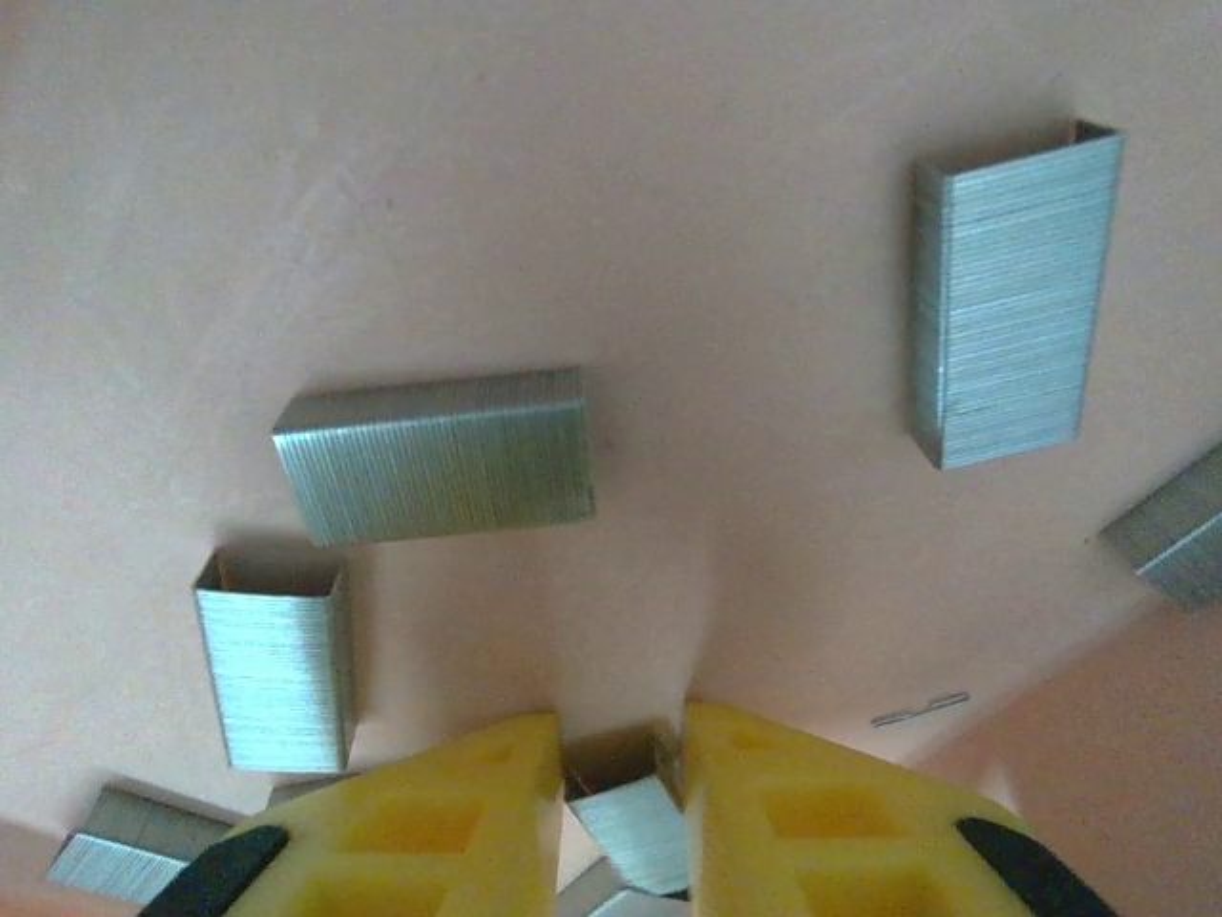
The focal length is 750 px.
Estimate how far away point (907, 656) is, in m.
0.088
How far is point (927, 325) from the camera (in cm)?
6.0
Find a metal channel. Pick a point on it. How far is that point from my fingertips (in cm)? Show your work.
Where the fingertips would meet: pixel (622, 741), depth ≈ 9.3 cm
Metal channel: pixel (455, 457), depth ≈ 6.2 cm
Ahead = object depth − fingertip depth = 6.2 − 9.3 = -3.1 cm
Right of the fingertips ≈ -1.4 cm
Down from the fingertips ≈ -3.6 cm
Total distance = √(ahead² + right² + down²) = √((-3.1)² + (-1.4)² + (-3.6)²) = 5.0 cm
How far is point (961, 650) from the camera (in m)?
0.089
